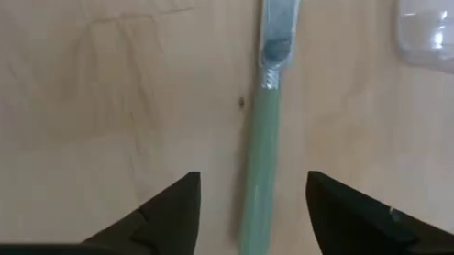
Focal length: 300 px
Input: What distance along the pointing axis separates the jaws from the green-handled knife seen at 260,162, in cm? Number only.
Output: 4.7
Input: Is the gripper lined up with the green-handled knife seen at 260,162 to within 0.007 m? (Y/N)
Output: N
